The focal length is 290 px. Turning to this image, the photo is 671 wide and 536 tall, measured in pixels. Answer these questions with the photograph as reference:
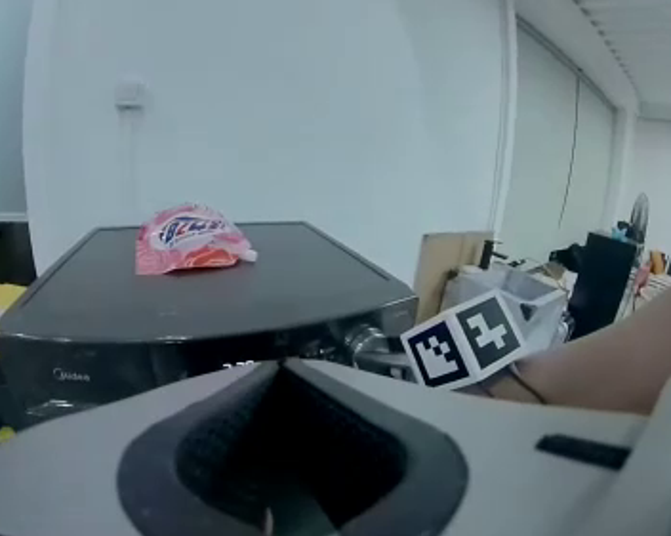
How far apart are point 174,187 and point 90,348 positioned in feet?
2.447

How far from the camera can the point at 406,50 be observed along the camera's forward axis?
1051mm

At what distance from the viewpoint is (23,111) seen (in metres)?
0.487

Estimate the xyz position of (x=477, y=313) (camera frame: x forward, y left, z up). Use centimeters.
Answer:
(25.9, -12.8, -4.3)

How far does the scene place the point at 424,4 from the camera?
1.005 metres

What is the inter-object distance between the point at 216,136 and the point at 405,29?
959 mm

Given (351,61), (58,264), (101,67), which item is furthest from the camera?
(351,61)

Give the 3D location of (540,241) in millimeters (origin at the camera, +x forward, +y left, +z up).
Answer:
(2586, -1974, 187)

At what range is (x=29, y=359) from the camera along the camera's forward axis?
0.218 m

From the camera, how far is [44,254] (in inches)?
27.14

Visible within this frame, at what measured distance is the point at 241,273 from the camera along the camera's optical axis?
46.9 cm

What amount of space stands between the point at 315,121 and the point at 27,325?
40.69 inches

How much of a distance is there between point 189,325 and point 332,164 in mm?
919

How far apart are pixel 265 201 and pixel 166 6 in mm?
784

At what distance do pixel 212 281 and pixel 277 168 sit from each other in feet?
2.235

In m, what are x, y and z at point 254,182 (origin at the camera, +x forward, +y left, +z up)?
(0.967, 0.286, 0.306)

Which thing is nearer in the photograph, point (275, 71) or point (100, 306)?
point (100, 306)

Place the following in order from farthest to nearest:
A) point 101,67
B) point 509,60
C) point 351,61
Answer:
point 509,60 → point 351,61 → point 101,67

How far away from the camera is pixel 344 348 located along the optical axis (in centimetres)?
40.6

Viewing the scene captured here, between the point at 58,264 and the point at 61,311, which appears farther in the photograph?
the point at 58,264

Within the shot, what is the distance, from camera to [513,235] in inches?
88.83

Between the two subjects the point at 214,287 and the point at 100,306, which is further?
the point at 214,287

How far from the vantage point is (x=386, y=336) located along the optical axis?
1.414 feet
